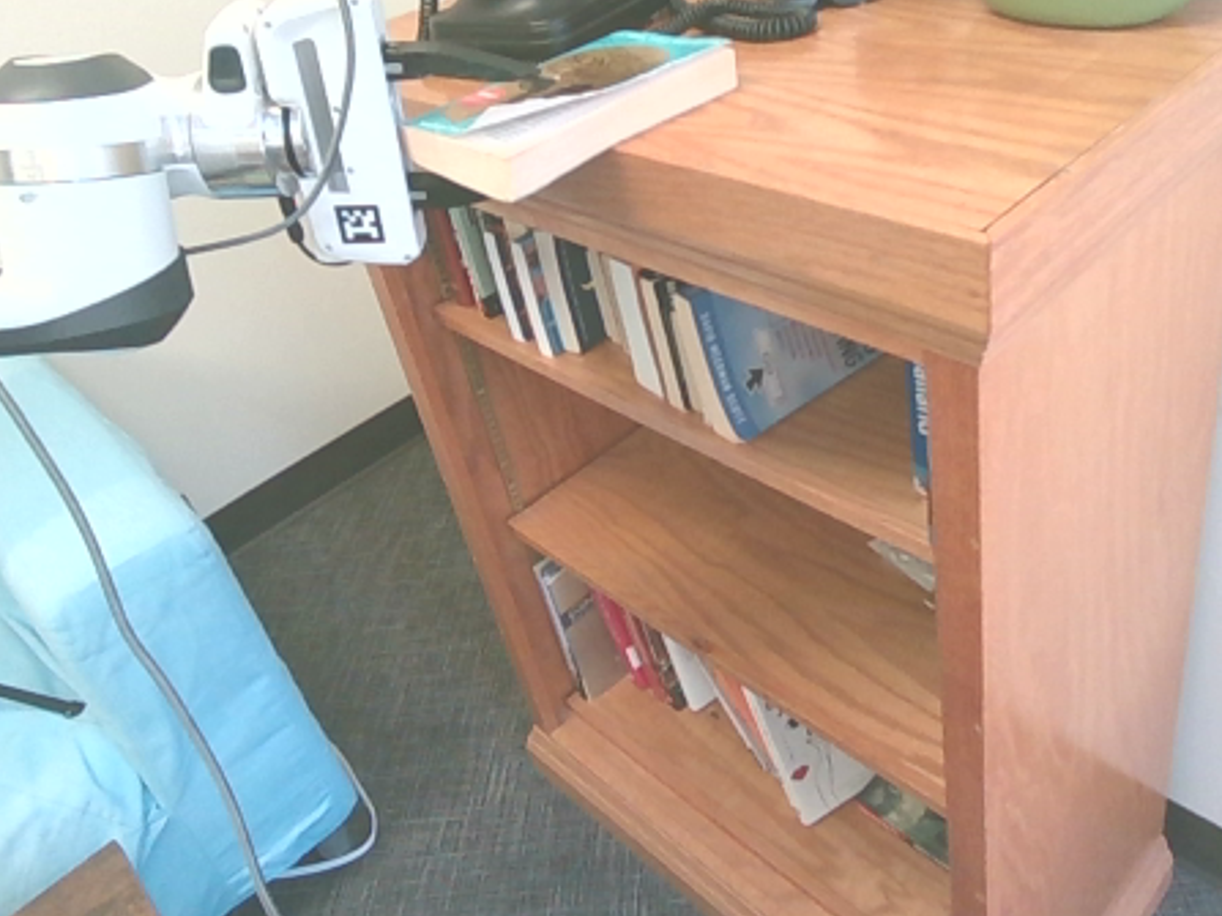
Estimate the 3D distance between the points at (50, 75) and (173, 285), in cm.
13.6
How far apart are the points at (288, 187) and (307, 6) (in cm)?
13.1
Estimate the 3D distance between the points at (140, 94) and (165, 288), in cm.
11.7
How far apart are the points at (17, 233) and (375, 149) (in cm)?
21.5
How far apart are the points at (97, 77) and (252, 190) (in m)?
0.12
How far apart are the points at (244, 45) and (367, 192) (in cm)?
12.3
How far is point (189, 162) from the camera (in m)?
0.70
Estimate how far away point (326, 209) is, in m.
0.76
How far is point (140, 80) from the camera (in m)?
0.66
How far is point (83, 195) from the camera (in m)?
0.62
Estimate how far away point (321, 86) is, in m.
0.70
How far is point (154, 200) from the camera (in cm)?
65.1
